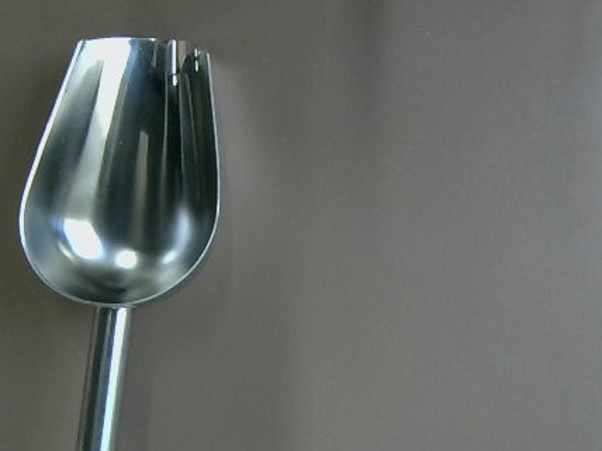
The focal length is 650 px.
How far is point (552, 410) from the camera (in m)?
0.357
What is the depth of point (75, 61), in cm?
33.4
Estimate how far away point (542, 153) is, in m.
0.354
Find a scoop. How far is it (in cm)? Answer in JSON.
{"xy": [117, 211], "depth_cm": 33.3}
